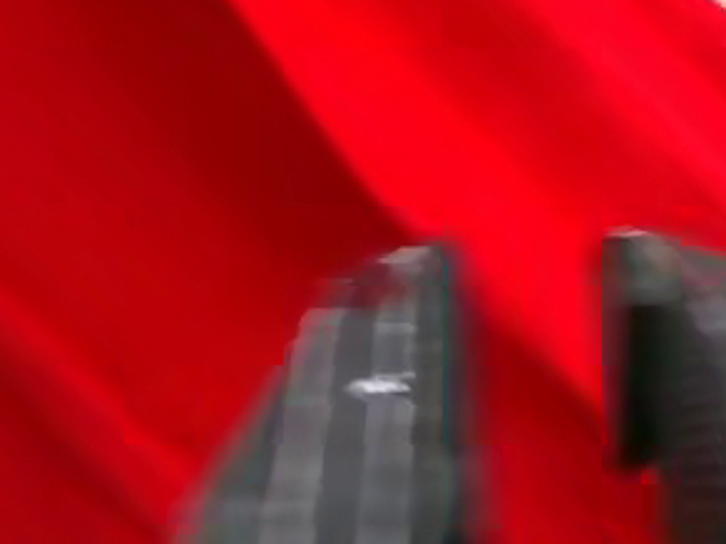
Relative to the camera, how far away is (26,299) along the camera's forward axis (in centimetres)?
14.0

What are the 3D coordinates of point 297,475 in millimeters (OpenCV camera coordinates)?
(-4, 13, 64)

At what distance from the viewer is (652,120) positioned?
0.141 metres

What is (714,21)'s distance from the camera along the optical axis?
14.8 centimetres

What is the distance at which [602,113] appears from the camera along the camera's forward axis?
14.2cm

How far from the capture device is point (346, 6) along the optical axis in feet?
0.493

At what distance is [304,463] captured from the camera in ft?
0.211

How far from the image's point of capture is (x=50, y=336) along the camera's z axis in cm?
13.8

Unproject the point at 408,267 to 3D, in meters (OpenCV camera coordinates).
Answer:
(0.004, -0.001, 0.082)

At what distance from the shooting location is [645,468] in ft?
0.300

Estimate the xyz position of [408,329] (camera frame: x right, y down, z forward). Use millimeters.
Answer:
(4, 4, 74)

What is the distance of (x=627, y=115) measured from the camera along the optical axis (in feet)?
0.464
